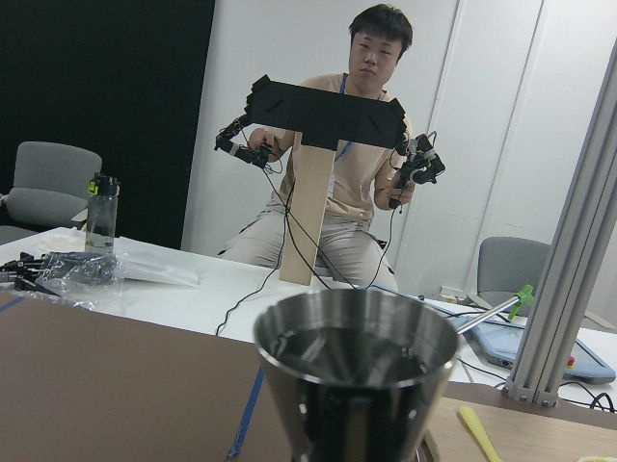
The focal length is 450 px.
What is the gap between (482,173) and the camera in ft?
8.254

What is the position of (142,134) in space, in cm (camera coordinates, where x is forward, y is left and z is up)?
(239.6, 89.0, 53.2)

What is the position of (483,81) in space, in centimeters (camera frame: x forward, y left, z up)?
(241.1, -93.9, 82.1)

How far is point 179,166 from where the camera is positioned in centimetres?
243.5

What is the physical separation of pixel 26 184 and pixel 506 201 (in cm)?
258.1

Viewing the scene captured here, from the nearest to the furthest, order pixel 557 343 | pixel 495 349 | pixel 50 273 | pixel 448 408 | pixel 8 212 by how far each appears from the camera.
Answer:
pixel 448 408
pixel 557 343
pixel 50 273
pixel 495 349
pixel 8 212

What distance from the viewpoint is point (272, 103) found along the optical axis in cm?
120.6

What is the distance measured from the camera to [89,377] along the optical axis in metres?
0.539

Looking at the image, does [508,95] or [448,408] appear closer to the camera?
[448,408]

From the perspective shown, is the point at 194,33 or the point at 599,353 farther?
the point at 194,33

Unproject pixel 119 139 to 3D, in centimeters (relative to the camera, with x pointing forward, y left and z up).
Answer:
(240.2, 101.7, 50.8)

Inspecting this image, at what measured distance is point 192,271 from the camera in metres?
1.180

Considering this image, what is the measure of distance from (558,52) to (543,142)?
47.2cm

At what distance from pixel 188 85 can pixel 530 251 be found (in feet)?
6.119

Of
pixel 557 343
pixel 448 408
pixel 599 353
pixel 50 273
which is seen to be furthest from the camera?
pixel 599 353

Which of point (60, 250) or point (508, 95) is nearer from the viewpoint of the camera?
point (60, 250)

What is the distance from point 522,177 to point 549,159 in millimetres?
175

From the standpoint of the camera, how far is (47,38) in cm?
229.2

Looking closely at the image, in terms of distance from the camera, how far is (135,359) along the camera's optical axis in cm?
59.2

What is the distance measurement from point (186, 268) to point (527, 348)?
0.835m

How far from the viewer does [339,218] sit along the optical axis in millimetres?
1698

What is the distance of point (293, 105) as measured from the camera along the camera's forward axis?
3.940ft

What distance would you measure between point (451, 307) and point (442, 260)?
139.2 centimetres
